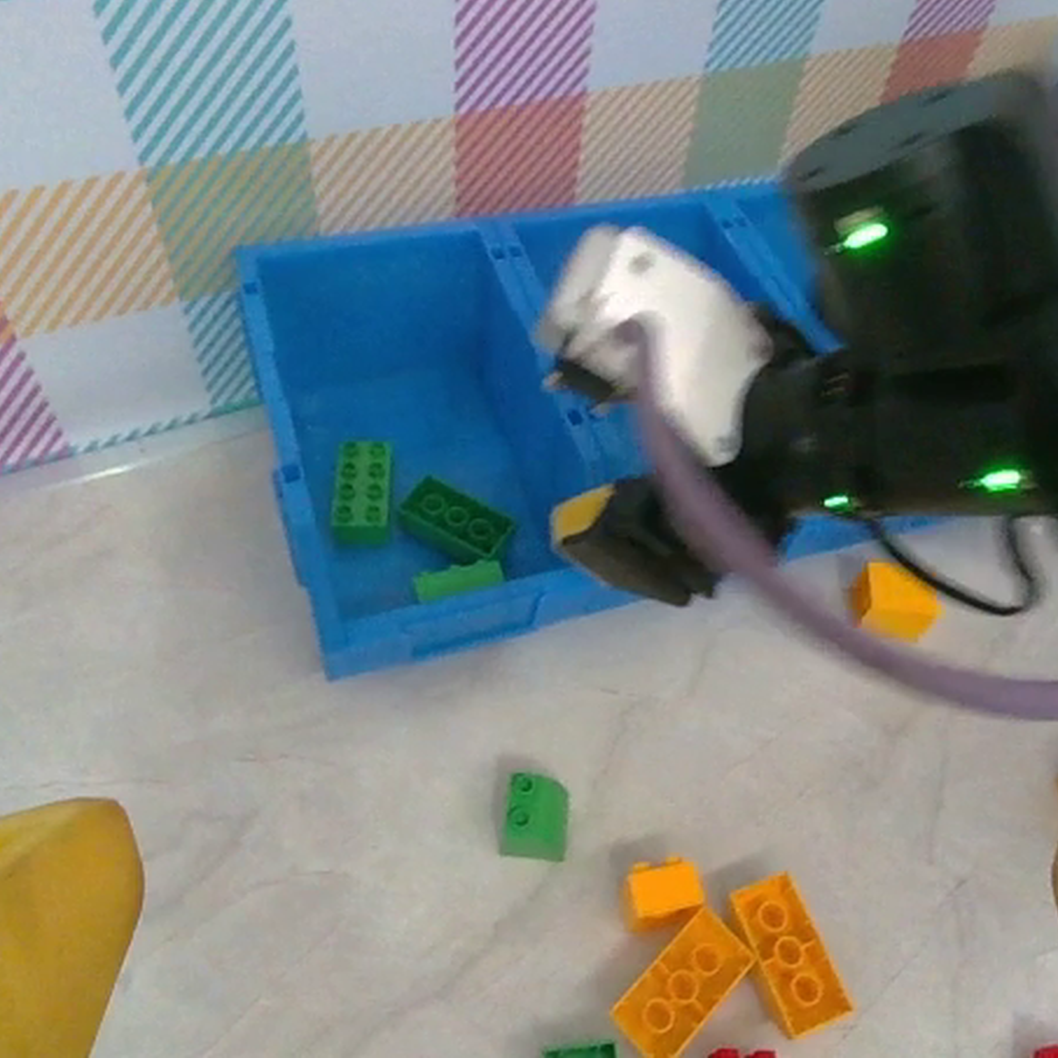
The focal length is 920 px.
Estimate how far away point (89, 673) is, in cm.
47.3
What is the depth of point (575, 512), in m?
0.365
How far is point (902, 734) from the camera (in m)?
0.506
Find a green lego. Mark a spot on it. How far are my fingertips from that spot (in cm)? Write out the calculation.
Where the fingertips would meet: at (594, 847), depth ≈ 9.3 cm
Green lego: at (533, 813), depth ≈ 42.7 cm
Ahead = object depth − fingertip depth = 42.7 − 9.3 = 33.4 cm
Right of the fingertips ≈ -2.6 cm
Down from the fingertips ≈ 11.1 cm
Distance = √(ahead² + right² + down²) = √(33.4² + (-2.6)² + 11.1²) = 35.3 cm
